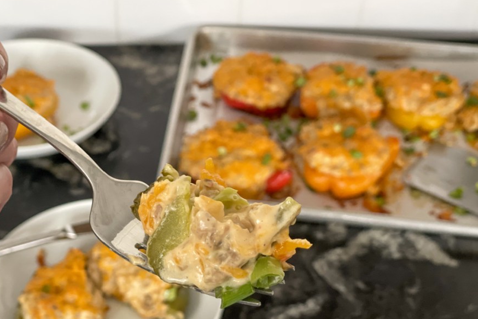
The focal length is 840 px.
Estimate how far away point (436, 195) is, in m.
0.79
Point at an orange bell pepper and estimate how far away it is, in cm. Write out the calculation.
Location: (349, 181)
Edge pixels: (313, 189), (397, 155)
Size in the image = sqrt((397 - 313)^2 + (189 - 155)^2) = 91 px
Real size ≈ 8.4 cm
Distance = focal length * real size / size in the image = 840 * 8.4 / 91 = 77.5 cm
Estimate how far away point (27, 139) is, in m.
0.84
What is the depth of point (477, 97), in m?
0.87
